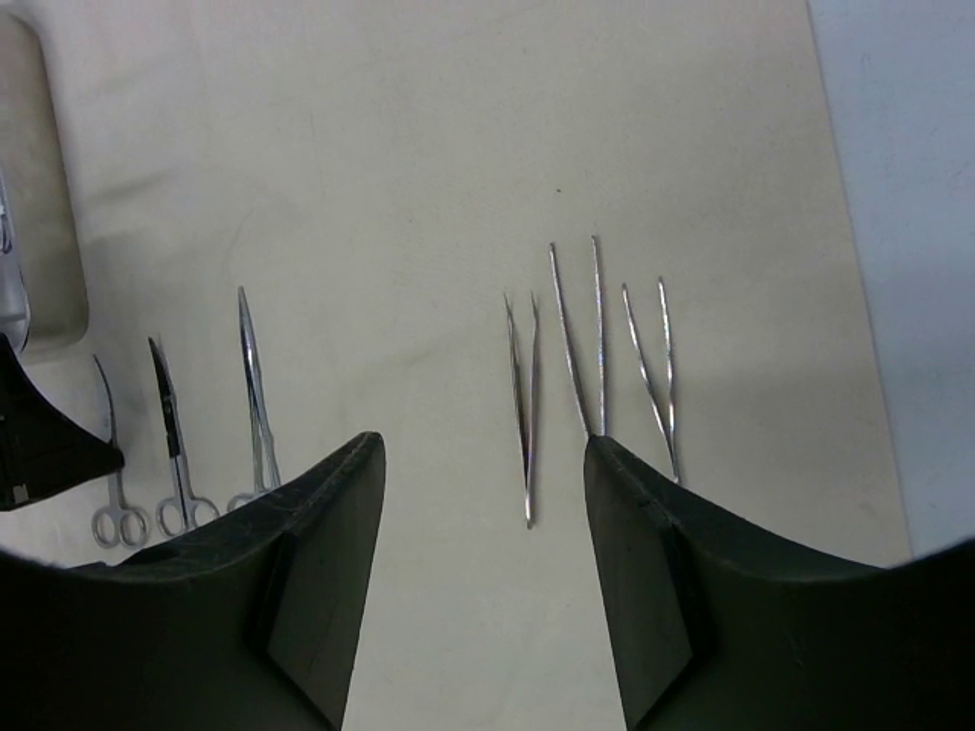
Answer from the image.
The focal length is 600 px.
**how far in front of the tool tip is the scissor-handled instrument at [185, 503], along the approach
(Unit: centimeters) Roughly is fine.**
Approx. 10 centimeters.

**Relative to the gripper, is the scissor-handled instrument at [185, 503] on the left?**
yep

